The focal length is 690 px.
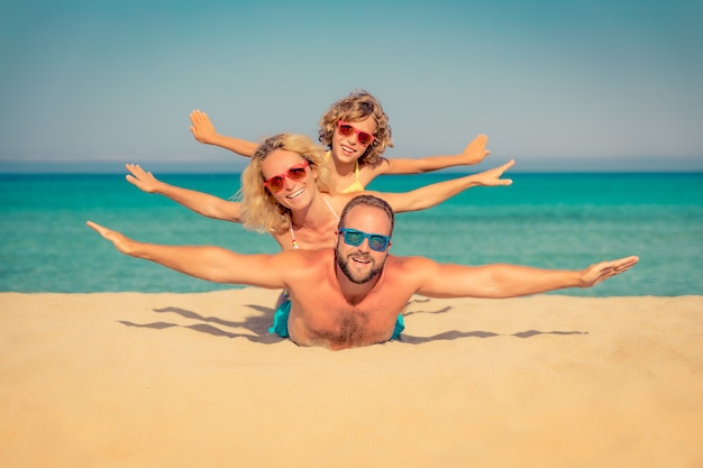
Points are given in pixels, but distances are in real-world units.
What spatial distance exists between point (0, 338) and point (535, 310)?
471cm

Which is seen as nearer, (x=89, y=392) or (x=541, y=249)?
(x=89, y=392)

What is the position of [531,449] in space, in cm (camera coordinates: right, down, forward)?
(87, 104, 331)

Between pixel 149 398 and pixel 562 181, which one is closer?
pixel 149 398

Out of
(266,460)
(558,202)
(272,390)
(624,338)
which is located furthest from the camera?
(558,202)

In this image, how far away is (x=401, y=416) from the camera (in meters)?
3.57

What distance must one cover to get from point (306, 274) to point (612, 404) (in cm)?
200

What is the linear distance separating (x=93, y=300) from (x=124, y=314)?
89cm

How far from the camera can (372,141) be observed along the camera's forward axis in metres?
6.17

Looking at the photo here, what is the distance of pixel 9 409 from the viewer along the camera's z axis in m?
3.68

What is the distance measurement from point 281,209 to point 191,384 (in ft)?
6.13

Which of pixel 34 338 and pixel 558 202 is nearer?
pixel 34 338

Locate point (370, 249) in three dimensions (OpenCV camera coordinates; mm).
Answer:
(117, 99, 4328)

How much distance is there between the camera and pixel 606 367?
4.38 m

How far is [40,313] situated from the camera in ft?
20.7

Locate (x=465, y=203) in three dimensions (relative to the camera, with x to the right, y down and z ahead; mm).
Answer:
(5919, -1575, 35719)

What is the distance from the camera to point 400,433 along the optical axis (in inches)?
135

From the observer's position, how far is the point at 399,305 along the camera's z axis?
4.76 m

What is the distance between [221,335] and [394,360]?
1716 mm

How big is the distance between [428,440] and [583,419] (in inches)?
33.9

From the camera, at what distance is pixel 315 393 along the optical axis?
3807 mm

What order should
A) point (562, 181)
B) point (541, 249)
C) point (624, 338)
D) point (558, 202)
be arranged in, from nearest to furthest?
point (624, 338) < point (541, 249) < point (558, 202) < point (562, 181)

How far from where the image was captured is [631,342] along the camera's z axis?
504cm
